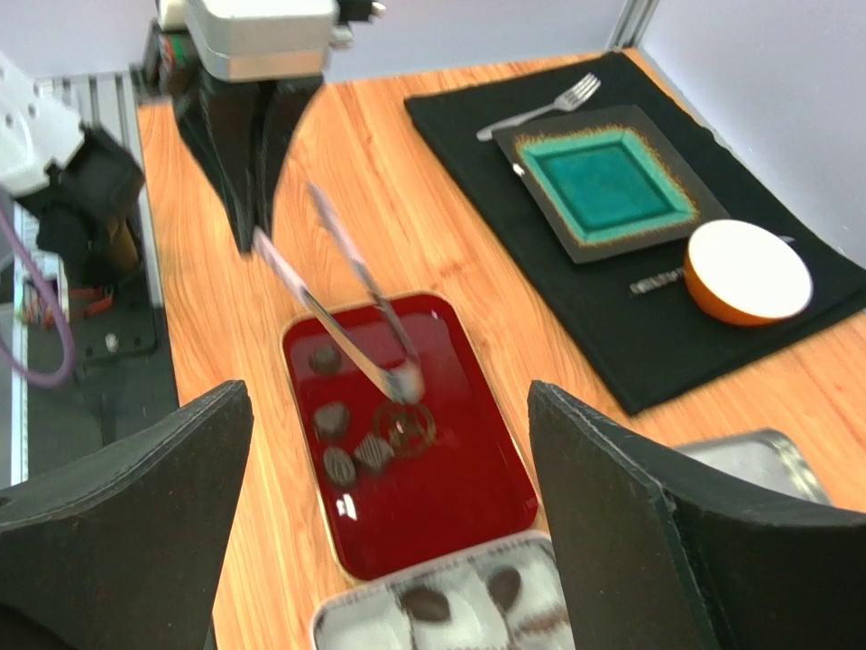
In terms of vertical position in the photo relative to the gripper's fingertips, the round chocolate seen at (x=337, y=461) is further down.
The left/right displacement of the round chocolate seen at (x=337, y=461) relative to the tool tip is 43 mm to the left.
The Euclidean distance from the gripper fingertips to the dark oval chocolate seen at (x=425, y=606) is 315 mm.
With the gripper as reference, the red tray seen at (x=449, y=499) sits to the right.
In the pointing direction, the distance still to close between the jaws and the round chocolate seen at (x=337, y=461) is 128 mm.
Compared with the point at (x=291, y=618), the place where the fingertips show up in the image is higher.
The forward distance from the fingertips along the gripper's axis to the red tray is 107 mm.
